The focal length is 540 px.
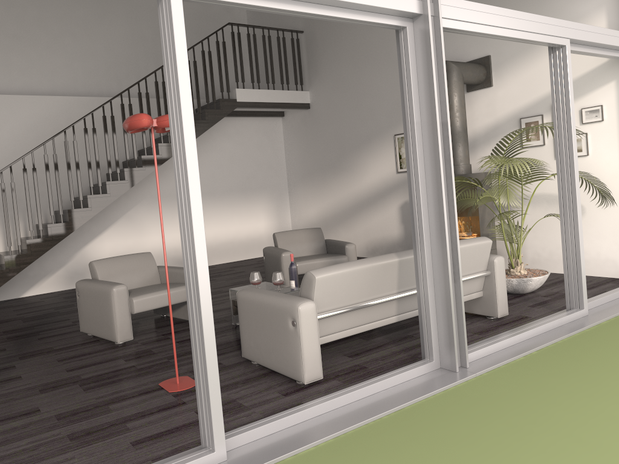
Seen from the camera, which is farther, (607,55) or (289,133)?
(289,133)

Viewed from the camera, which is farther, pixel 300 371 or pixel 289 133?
pixel 289 133

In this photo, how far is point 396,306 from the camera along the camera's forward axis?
389 centimetres

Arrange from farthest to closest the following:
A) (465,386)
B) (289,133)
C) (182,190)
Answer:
1. (289,133)
2. (465,386)
3. (182,190)

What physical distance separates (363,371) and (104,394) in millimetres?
1712

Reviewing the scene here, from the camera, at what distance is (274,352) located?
139 inches

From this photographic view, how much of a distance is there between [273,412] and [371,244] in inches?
234

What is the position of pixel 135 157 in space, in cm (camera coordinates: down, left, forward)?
(-80, 260, 797)

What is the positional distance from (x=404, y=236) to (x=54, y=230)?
500 centimetres

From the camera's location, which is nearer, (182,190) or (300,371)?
(182,190)

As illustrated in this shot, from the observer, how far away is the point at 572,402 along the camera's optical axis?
279 centimetres

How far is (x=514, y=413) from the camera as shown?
8.92ft

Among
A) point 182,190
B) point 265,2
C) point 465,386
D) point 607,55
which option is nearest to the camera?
point 182,190

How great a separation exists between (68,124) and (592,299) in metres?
7.55

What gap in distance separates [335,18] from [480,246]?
224 cm

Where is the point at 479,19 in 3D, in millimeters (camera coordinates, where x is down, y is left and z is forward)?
(-1275, -1128, 3552)

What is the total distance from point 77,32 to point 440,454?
943cm

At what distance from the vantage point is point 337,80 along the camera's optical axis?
29.8 feet

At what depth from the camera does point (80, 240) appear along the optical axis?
27.7ft

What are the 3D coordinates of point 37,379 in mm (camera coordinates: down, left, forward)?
(1247, 2018, 3979)

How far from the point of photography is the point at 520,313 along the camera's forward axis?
459 cm

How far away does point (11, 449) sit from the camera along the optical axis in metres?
2.82

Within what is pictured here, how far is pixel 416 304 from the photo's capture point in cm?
402
